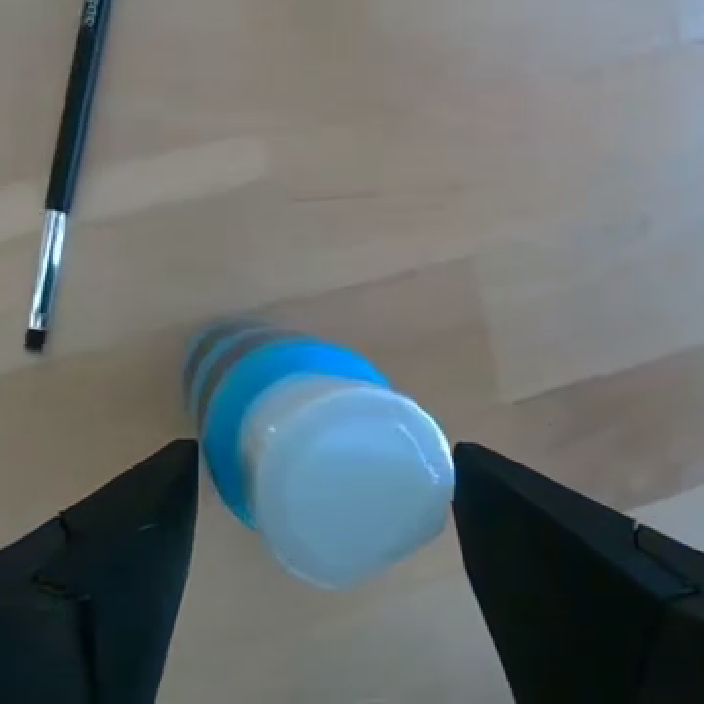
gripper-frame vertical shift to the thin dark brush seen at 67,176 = 4 cm up.
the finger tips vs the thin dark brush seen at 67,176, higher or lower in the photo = Lower.
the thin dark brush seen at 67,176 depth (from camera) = 16 cm.
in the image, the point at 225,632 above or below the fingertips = Below.
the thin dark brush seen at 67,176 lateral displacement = 6 cm to the left.
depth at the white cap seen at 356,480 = 8 cm.
